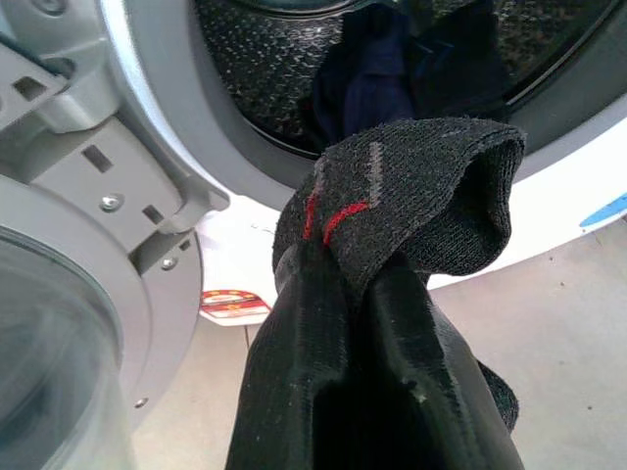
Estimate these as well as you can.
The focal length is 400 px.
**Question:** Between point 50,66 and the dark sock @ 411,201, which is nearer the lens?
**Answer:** dark sock @ 411,201

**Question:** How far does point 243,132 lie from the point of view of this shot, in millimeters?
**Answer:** 255

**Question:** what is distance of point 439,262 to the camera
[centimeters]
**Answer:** 9.9

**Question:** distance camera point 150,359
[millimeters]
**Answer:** 263

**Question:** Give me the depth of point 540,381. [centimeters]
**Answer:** 52.4

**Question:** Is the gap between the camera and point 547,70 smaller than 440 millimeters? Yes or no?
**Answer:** yes

